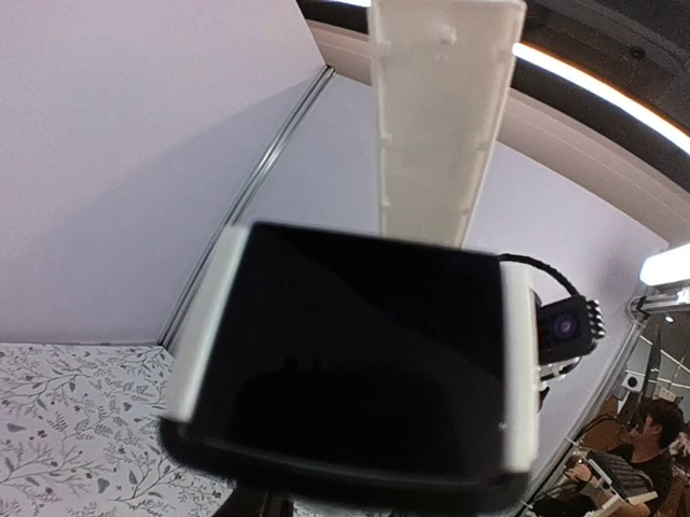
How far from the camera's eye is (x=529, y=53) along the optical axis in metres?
1.66

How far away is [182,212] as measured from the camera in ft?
2.68

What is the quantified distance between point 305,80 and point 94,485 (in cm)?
102.8

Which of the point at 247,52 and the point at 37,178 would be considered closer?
the point at 37,178

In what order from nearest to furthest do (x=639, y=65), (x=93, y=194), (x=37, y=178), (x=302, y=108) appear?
1. (x=37, y=178)
2. (x=93, y=194)
3. (x=302, y=108)
4. (x=639, y=65)

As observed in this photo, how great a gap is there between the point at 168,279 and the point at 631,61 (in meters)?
2.65

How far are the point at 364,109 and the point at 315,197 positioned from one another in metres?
0.28

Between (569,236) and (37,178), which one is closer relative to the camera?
(37,178)

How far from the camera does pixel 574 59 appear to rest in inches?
73.03

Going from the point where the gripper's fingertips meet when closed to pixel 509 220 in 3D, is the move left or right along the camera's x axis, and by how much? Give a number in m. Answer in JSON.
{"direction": "right", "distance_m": 0.392}

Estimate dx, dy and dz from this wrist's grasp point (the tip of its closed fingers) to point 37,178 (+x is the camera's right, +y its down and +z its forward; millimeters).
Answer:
(-501, -176, 360)

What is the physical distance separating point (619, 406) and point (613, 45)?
2139mm

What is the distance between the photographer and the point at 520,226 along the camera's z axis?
79.1cm

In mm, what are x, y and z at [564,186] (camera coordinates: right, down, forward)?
(542, -163, 775)

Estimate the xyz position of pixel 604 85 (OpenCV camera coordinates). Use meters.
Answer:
(1.414, -0.906, 1.492)

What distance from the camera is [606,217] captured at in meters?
0.73

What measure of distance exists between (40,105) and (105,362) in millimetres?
548

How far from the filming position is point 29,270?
505 millimetres

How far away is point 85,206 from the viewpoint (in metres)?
0.57

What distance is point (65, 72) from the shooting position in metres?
0.41

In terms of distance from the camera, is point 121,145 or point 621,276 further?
point 621,276

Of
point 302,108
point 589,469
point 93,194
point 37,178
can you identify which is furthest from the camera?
point 302,108

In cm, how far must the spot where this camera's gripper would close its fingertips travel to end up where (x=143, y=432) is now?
66.0

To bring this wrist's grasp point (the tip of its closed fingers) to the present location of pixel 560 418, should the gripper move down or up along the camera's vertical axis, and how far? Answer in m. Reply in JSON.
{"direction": "down", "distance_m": 0.326}

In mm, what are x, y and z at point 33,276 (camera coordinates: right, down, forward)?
(-572, 42, 518)

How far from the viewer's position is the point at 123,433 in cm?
52.2

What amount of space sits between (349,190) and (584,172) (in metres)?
1.91
